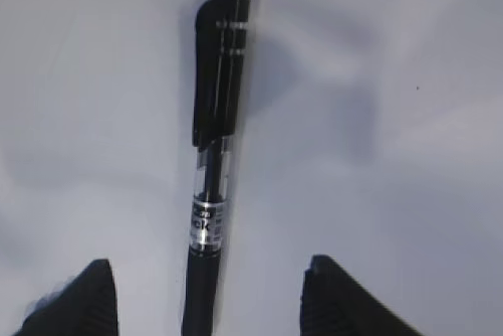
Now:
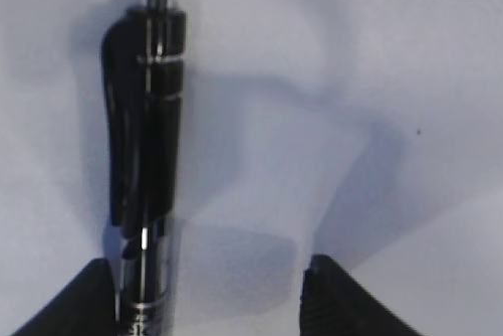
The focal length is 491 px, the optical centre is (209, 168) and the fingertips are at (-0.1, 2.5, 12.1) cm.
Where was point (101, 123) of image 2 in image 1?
[191, 73]
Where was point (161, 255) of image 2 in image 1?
[224, 168]
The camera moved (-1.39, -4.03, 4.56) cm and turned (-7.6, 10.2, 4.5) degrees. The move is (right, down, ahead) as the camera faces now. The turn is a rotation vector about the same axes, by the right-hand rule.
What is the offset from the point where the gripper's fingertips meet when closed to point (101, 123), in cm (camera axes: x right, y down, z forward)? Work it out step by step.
Match in image 1: (191, 73)
Lens distortion: small
Without the rotation = (191, 73) rotated by (7.6, -10.2, -4.5) degrees = (89, 5)
Parallax in y = 5 − 123 = -118 px
Pixels from centre = 5 − 168 = -163 px
Depth = (focal length × move down − pixels from centre × move ahead) / parallax = (491 × (-4.03) − (-163) × 4.56) / (-118) = (-1978.73 − (-743.28)) / (-118) = -1235.45 / (-118) = 10.5 cm
Right of the camera = (x − centre x) × depth / focal length = (101 − 209) × 10.5 / 491 = -2.3 cm
Down from the camera = (y − centre y) × depth / focal length = (123 − 168) × 10.5 / 491 = -1.0 cm
From the fingertips = (right, down, depth) − fingertips = (-2.3, -1.0, 10.5) − (-0.1, 2.5, 12.1) = (-2.2, -3.5, -1.6) cm
Would the fingertips close on that exact spot? no
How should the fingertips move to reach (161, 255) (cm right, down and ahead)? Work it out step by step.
Match in image 1: (224, 168)
Lens distortion: small
Without the rotation = (224, 168) rotated by (7.6, -10.2, -4.5) degrees = (133, 104)
Parallax in y = 104 − 255 = -151 px
Pixels from centre = 104 − 168 = -64 px
Depth = (focal length × move down − pixels from centre × move ahead) / parallax = (491 × (-4.03) − (-64) × 4.56) / (-151) = (-1978.73 − (-291.84)) / (-151) = -1686.89 / (-151) = 11.2 cm
Right of the camera = (x − centre x) × depth / focal length = (161 − 209) × 11.2 / 491 = -1.1 cm
Down from the camera = (y − centre y) × depth / focal length = (255 − 168) × 11.2 / 491 = 2.0 cm
From the fingertips = (right, down, depth) − fingertips = (-1.1, 2.0, 11.2) − (-0.1, 2.5, 12.1) = (-1.0, -0.5, -0.9) cm
Would the fingertips close on that exact spot? yes
